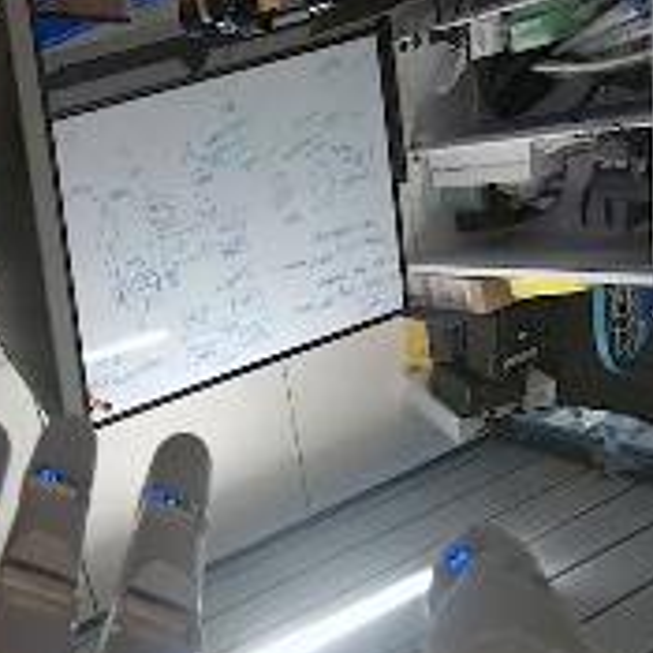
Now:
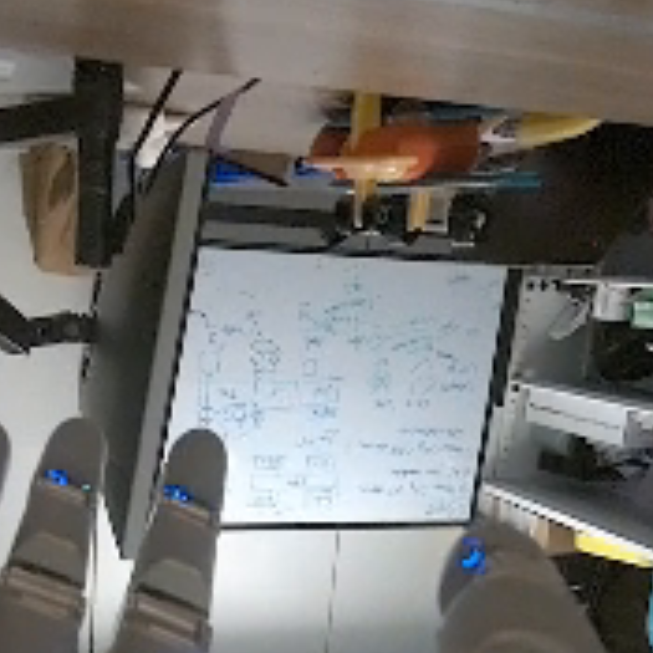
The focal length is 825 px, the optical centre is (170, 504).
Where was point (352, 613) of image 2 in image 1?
[318, 433]
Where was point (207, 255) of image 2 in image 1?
[67, 125]
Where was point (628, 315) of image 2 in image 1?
[506, 43]
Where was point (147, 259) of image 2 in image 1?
[2, 141]
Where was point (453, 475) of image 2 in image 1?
[378, 267]
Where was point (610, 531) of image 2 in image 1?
[541, 268]
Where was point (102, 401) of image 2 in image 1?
[1, 302]
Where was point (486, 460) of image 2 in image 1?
[406, 241]
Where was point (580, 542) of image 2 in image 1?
[515, 289]
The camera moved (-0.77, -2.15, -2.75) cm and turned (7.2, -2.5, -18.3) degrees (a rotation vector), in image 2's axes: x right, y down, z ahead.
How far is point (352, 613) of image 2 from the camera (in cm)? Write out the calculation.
Same point in image 1: (318, 433)
Lens distortion: small, but non-square pixels can throw off triangulation
Depth by eye ~ 294.2 cm
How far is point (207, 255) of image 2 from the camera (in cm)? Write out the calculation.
Same point in image 1: (67, 125)
Lens distortion: small, but non-square pixels can throw off triangulation
Depth by eye ~ 226.4 cm
